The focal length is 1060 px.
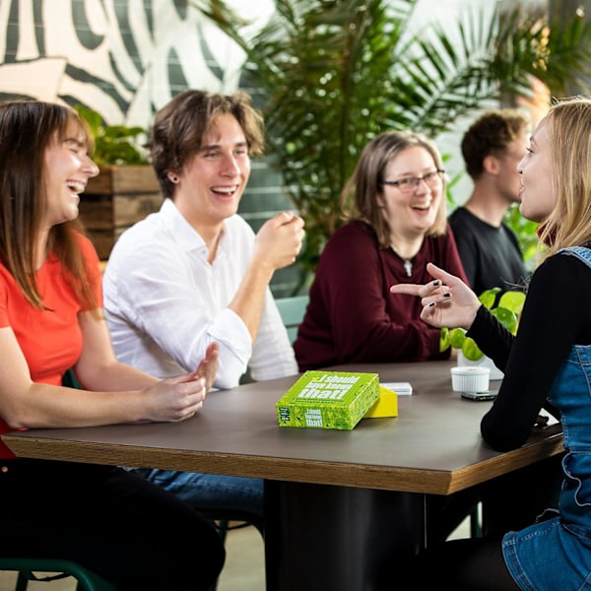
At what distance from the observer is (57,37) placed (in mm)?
4340

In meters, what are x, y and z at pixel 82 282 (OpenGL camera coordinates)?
(-0.47, 0.03, -2.36)

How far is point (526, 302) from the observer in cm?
171

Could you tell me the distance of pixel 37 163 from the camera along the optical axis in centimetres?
223

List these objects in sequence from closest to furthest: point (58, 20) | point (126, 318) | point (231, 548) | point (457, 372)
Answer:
point (457, 372)
point (126, 318)
point (231, 548)
point (58, 20)

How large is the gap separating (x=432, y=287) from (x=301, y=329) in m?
1.10

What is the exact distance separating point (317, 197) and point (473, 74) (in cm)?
95

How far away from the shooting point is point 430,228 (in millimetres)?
3207

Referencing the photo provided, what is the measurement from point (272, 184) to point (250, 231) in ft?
8.07

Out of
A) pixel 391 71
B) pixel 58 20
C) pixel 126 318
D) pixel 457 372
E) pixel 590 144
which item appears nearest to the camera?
pixel 590 144

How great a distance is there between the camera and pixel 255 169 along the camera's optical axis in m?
5.32

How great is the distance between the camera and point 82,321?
2.42 meters

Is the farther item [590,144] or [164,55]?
[164,55]

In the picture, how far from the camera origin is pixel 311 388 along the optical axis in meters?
2.02

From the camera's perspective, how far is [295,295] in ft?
18.1

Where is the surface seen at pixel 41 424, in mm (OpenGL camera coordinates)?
(-479, -243, -2008)

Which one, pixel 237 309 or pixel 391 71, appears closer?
pixel 237 309

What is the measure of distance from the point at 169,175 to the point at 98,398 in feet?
3.21

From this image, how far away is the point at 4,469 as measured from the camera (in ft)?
6.91

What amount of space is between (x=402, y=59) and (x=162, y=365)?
11.1 ft

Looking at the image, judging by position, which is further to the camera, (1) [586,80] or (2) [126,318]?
(1) [586,80]

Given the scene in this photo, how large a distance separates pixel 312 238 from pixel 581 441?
3465 mm

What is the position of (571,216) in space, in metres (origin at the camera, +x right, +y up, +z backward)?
(0.46, 0.13, -1.79)
